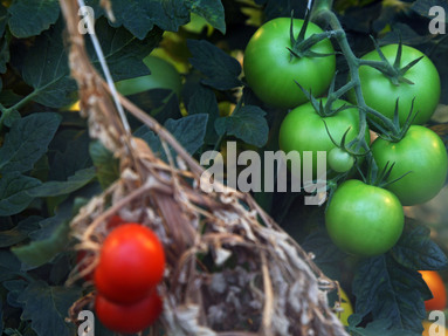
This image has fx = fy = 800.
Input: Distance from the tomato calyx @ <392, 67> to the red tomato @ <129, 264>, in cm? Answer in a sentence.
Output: The vector from the red tomato @ <129, 264> to the tomato calyx @ <392, 67> has a length of 32.3 centimeters.
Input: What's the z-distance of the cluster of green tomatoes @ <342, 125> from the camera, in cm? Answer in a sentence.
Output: From the lens, the cluster of green tomatoes @ <342, 125> is about 70.2 centimeters away.
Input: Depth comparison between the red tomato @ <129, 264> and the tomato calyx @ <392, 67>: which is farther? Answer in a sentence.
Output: Between the tomato calyx @ <392, 67> and the red tomato @ <129, 264>, the one that lies farther from the camera is the tomato calyx.
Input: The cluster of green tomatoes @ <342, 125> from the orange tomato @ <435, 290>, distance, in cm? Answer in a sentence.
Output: Going straight from the cluster of green tomatoes @ <342, 125> to the orange tomato @ <435, 290> covers 31.1 centimeters.
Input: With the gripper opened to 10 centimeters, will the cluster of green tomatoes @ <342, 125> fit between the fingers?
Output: no
